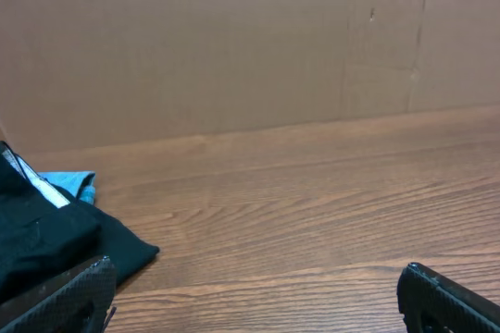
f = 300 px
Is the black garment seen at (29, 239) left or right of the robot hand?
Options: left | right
left

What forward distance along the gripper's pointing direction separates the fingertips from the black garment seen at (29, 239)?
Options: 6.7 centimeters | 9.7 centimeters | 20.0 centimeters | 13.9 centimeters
13.9 centimeters

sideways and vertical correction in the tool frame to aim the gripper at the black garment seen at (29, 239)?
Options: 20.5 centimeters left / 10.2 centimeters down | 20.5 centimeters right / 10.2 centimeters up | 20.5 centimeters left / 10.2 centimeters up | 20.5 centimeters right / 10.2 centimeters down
20.5 centimeters left / 10.2 centimeters down

